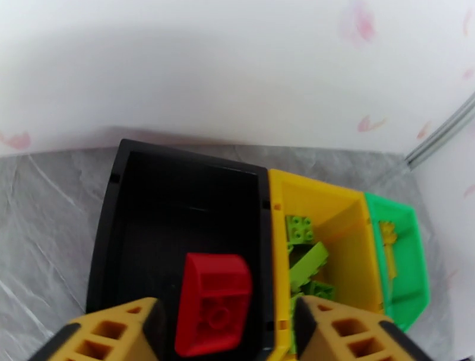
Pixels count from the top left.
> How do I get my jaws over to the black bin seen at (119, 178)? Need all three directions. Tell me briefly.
77 mm to the left, 16 mm up and 85 mm forward.
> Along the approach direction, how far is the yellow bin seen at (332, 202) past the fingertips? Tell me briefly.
147 mm from the fingertips.
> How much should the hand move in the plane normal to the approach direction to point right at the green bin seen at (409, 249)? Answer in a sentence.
In gripper coordinates, pointing the fingers straight at the green bin seen at (409, 249) calls for a shift of 241 mm to the right and 111 mm down.
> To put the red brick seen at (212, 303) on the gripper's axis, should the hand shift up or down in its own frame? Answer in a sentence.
In the gripper's frame, the vertical direction toward the red brick seen at (212, 303) is down.
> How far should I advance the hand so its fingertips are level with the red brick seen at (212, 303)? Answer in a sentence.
It's 24 mm.
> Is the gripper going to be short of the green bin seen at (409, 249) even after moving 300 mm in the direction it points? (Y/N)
N
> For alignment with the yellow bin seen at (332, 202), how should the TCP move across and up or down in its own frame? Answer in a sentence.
It's 103 mm to the right and 41 mm down in the gripper's frame.
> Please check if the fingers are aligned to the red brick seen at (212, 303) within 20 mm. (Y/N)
N
